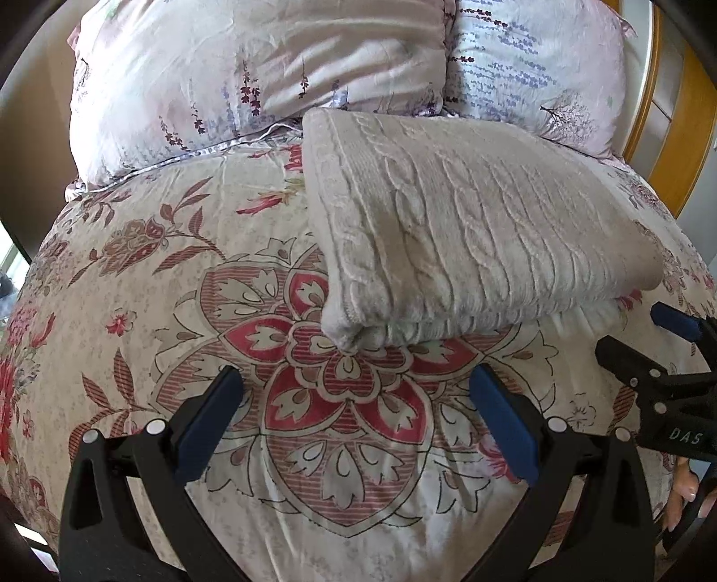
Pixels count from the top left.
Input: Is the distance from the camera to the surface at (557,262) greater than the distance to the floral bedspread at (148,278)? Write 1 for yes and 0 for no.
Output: 0
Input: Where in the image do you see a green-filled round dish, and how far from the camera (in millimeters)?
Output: I don't see the green-filled round dish anywhere in the frame.
